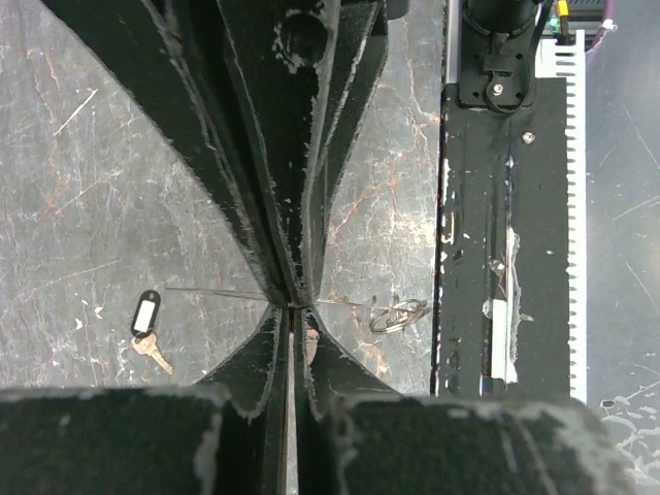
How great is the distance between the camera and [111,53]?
0.238 feet

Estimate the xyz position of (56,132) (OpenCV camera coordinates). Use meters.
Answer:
(-0.301, -0.126, 0.466)

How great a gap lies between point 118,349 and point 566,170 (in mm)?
463

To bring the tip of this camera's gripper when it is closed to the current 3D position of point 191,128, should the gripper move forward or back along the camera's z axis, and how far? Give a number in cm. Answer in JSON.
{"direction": "back", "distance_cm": 6.5}

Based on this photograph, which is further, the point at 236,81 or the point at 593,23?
the point at 593,23

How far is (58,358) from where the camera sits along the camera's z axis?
0.43 m

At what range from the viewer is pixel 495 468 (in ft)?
0.10

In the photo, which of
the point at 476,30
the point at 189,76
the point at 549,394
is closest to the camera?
the point at 189,76

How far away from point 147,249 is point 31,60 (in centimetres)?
26.8

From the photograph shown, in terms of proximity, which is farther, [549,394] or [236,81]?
[549,394]

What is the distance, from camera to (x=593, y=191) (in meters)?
0.42

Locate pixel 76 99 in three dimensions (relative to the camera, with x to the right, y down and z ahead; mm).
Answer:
(-280, -164, 471)

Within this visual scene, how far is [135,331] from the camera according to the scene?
427 millimetres

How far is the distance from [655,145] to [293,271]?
44.9cm

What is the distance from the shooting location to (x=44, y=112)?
470 mm

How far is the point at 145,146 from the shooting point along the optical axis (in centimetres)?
45.8

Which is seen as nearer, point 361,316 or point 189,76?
point 189,76

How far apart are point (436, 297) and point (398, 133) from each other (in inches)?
6.43

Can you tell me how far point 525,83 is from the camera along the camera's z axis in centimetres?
43.6

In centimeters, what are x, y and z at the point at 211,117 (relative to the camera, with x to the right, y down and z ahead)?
(-2.2, -2.4, 8.1)

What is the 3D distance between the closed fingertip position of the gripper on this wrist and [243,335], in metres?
0.29

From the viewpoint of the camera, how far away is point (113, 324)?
1.419 feet

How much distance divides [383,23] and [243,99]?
59mm

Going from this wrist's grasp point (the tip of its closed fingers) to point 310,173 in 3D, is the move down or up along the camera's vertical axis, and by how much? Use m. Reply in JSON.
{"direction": "up", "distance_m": 0.034}

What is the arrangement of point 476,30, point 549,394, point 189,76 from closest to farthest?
point 189,76 < point 549,394 < point 476,30

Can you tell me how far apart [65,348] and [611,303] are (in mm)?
519

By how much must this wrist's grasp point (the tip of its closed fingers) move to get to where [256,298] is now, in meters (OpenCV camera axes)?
(-0.059, 0.031, 0.280)
